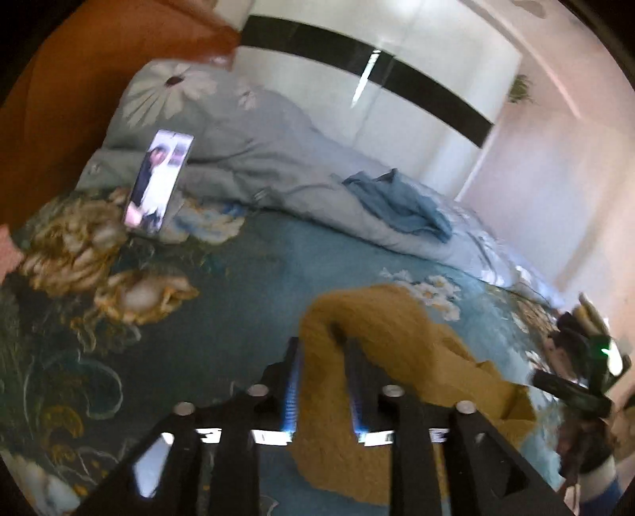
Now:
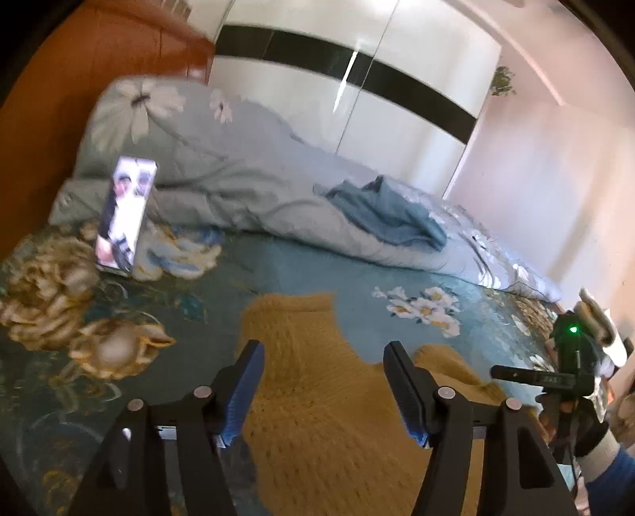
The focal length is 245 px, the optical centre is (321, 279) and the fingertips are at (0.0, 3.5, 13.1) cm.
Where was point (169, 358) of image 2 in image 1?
[191, 308]
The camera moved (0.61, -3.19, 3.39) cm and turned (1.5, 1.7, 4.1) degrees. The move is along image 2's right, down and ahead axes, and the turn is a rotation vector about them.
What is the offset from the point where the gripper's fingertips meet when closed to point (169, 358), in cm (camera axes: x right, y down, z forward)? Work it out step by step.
Match in image 1: (191, 308)
Lens distortion: too large to triangulate
Depth ~ 20.3 cm
Right of the camera ~ -15.4 cm
Down from the camera ~ 8.0 cm
Offset = (right, down, depth) - fingertips = (-15.4, 8.0, 20.3) - (0.0, 3.5, 13.1) = (-15.4, 4.5, 7.2) cm
If I closed now, would that point be between the fingertips? no
